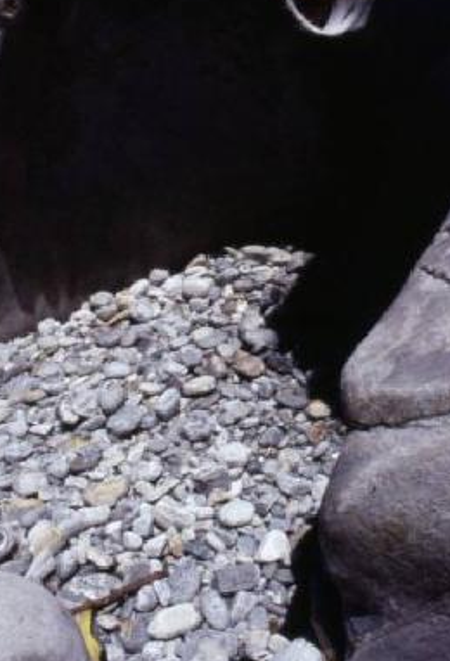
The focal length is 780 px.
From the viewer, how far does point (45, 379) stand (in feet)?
6.36

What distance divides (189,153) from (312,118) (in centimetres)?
37

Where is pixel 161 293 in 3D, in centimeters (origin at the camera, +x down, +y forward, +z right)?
(-11, 222, -18)

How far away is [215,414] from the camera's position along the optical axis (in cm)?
185

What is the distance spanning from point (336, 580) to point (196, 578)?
1.43 feet

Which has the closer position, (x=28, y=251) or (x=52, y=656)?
(x=52, y=656)

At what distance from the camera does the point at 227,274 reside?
2.28 metres

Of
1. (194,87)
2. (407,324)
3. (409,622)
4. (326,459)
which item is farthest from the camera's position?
(194,87)

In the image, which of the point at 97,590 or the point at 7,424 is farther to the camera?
the point at 7,424

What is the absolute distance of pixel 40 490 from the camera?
1.70 meters

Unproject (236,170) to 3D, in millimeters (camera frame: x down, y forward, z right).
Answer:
(-467, 2268, 34)

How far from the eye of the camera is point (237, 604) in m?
1.48

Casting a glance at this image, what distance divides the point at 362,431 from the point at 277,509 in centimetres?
51

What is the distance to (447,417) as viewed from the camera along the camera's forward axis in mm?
1083

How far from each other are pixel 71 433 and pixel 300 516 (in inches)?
22.4

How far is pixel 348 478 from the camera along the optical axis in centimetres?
115

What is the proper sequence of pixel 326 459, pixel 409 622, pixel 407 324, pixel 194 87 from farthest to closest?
pixel 194 87
pixel 326 459
pixel 407 324
pixel 409 622

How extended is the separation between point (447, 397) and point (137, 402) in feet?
3.08

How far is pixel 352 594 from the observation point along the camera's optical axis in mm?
1148

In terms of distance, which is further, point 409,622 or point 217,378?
point 217,378

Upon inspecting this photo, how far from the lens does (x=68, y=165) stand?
199cm

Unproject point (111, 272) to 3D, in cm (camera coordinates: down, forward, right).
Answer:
(-16, 222, -32)

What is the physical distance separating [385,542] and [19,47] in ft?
4.29
